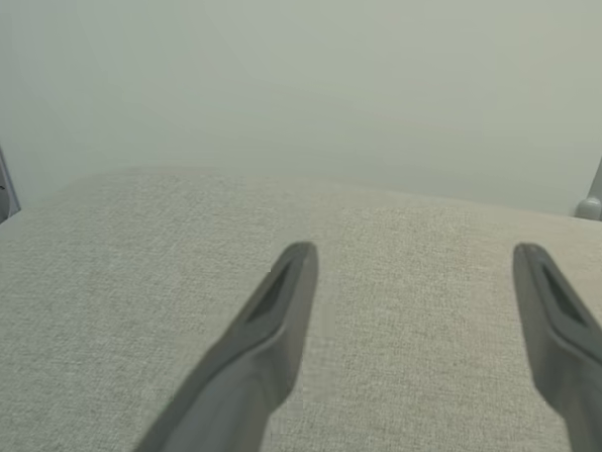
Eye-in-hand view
<question>Say whether the spot at pixel (273, 196) is located less than 100 centimetres from the camera that shot this.</question>
<answer>Yes.</answer>
<question>Say whether the spot at pixel (4, 160) is located less than 100 centimetres from the camera that shot this.</question>
<answer>Yes.</answer>
<question>Say whether the spot at pixel (54, 440) is located less than 11 centimetres from the camera that shot this.</question>
<answer>No.</answer>
<question>Say whether the spot at pixel (510, 450) is located less than 13 centimetres from the camera that shot this.</question>
<answer>No.</answer>
<question>Say whether the spot at pixel (365, 206) is located less than 20 centimetres from the camera that shot this.</question>
<answer>No.</answer>
